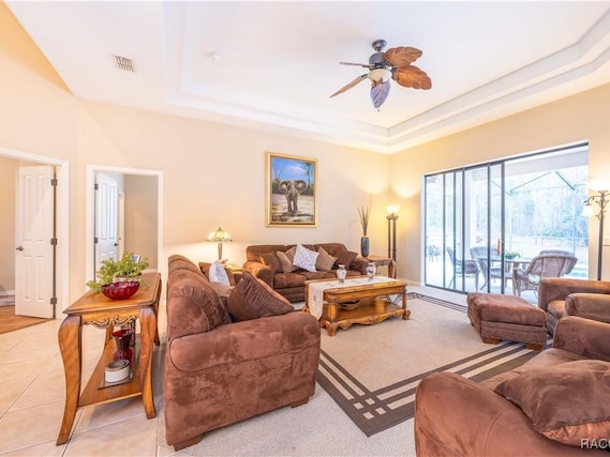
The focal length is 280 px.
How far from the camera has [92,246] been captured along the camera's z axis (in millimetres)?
4177

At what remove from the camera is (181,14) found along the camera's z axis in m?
2.62

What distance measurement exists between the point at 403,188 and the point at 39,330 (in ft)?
21.3

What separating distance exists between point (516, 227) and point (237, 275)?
15.3ft

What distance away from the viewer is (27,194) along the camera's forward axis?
3.97 meters

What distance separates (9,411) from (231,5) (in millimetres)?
3677

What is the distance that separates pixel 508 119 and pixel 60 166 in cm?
663

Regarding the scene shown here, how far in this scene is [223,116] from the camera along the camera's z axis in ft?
15.0

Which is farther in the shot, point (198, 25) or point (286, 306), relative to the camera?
point (198, 25)

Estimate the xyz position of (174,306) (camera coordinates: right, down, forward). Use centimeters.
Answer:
(-75, 45, 163)

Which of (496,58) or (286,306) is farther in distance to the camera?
(496,58)

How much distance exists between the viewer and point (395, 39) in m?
3.00

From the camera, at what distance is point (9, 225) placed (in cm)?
509

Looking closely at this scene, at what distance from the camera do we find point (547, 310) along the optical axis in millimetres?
2925

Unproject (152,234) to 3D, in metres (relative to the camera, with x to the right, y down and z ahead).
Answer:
(-3.89, 0.17, 7.29)

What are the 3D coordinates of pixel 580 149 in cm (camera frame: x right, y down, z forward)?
(390, -112, 372)

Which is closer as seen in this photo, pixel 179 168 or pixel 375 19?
pixel 375 19

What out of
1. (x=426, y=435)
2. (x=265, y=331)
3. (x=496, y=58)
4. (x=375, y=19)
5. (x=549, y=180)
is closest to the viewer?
(x=426, y=435)

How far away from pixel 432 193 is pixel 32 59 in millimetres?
6580

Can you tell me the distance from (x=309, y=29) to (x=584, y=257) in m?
4.85

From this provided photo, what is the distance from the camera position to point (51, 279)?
3911 millimetres

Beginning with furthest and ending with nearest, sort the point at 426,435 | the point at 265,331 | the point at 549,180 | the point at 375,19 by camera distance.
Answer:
1. the point at 549,180
2. the point at 375,19
3. the point at 265,331
4. the point at 426,435

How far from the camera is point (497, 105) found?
3990mm
